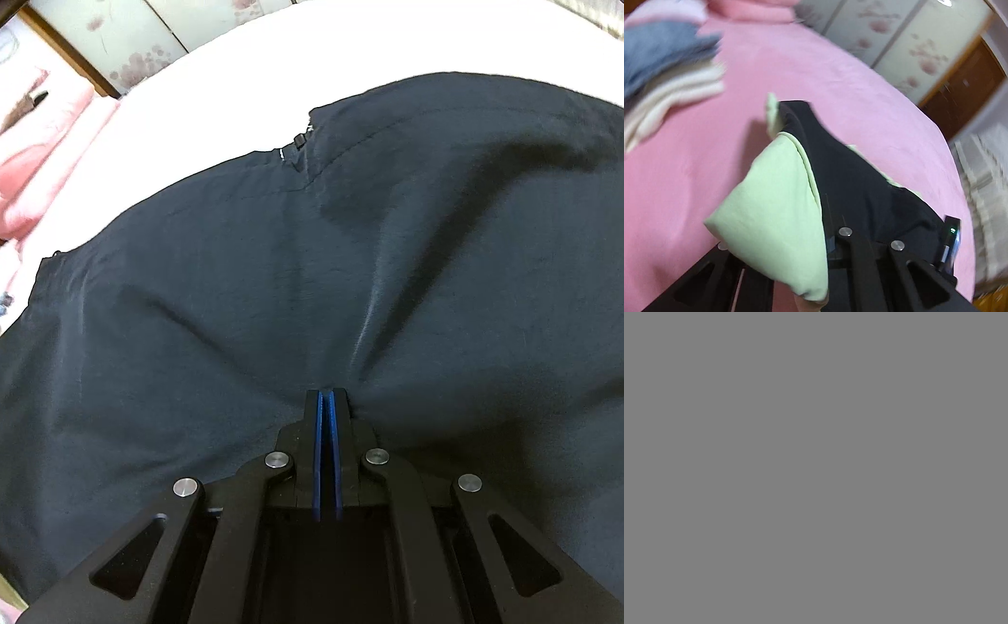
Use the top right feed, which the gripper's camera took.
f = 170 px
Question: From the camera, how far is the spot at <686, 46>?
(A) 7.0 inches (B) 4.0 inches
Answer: (A) 7.0 inches

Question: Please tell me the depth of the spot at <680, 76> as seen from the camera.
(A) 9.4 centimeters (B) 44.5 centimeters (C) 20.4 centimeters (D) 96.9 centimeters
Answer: (C) 20.4 centimeters

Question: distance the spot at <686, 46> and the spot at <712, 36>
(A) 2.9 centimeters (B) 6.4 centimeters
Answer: (B) 6.4 centimeters

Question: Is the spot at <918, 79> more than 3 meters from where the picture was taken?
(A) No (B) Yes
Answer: (A) No

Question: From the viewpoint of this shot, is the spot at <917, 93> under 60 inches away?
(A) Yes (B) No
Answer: (B) No

